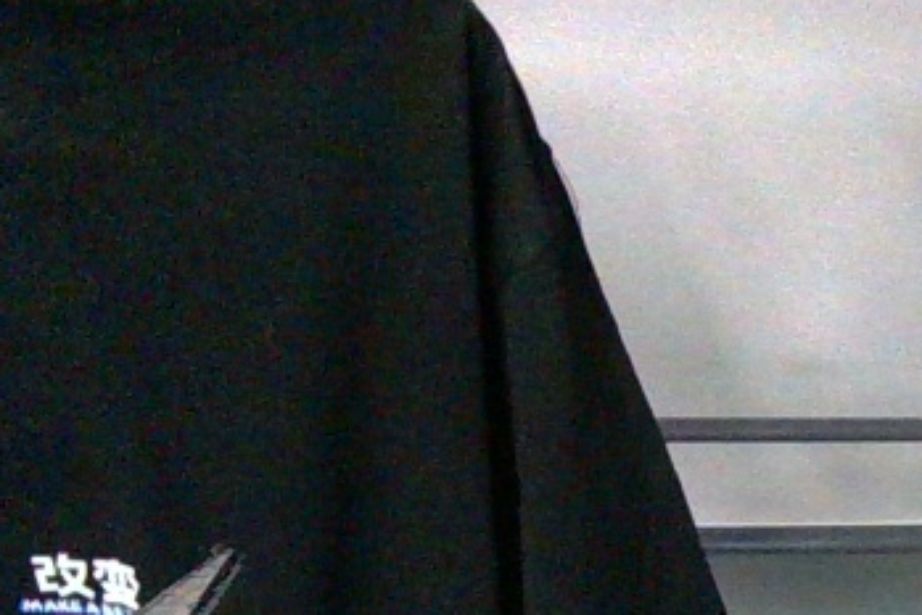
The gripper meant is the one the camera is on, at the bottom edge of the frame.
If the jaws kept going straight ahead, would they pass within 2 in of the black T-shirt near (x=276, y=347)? No.
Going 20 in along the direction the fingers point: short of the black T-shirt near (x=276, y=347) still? No.
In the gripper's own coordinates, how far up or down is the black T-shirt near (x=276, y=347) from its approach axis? Down 3.0 in.
